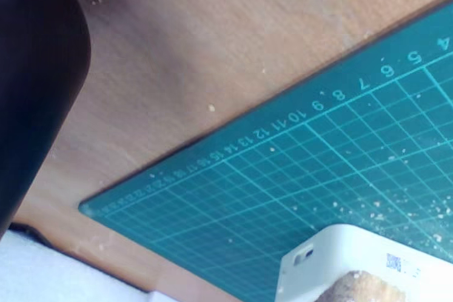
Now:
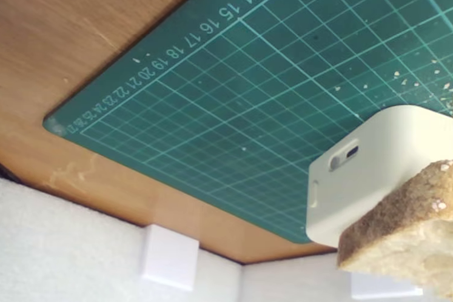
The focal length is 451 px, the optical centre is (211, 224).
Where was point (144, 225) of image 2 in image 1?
[148, 291]
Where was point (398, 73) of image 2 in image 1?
[336, 203]
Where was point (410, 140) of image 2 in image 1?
[344, 252]
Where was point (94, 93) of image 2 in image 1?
[119, 192]
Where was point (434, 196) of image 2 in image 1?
[348, 295]
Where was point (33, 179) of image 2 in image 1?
[62, 245]
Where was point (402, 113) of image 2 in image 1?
[340, 231]
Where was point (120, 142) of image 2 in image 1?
[135, 226]
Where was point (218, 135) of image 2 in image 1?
[210, 229]
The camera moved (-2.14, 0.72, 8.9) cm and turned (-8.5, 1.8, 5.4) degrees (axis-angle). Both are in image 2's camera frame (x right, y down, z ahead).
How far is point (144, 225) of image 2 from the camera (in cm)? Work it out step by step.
Match in image 1: (148, 291)
Lens distortion: small
With the camera's turn undone = (148, 291) rotated by (8.5, -1.8, -5.4) degrees = (138, 230)
Disparity in x = 138 - 144 = -6 px, too small to triangulate
Estimated depth ≈ 52.4 cm
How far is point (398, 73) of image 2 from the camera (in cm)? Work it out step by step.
Match in image 1: (336, 203)
Lens distortion: small
With the camera's turn undone = (336, 203) rotated by (8.5, -1.8, -5.4) degrees = (317, 124)
Disparity in x = 317 - 398 = -81 px
Pixels from centre = 317 - 211 = 106 px
Depth = (focal length * move right - pixels from centre * move ahead) / disparity = (451 * (-2.14) - 106 * 8.9) / (-81) = (-965.14 - 943.4) / (-81) = -1908.54 / (-81) = 23.6 cm
